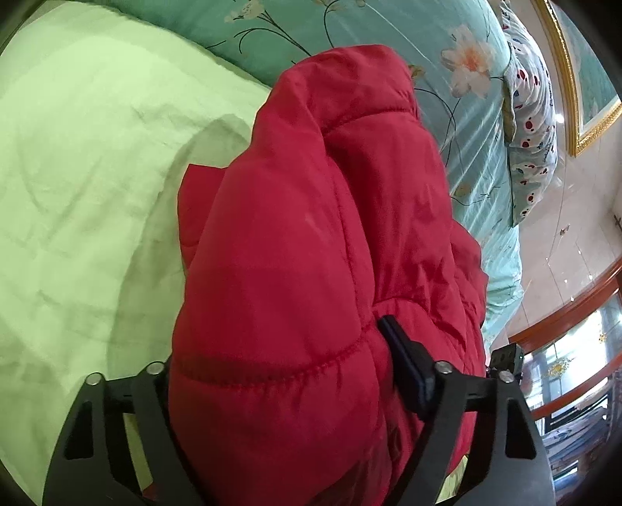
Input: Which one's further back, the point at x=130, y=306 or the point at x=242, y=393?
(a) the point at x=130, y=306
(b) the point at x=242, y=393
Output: a
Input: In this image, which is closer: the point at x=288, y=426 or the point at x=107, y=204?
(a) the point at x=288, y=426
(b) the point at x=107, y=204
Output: a
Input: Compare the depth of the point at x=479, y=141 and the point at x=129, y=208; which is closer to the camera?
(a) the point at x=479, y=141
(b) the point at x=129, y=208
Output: b
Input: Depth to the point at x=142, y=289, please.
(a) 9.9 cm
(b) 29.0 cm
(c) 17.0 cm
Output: a
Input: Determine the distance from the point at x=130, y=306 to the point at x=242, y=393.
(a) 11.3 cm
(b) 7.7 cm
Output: b
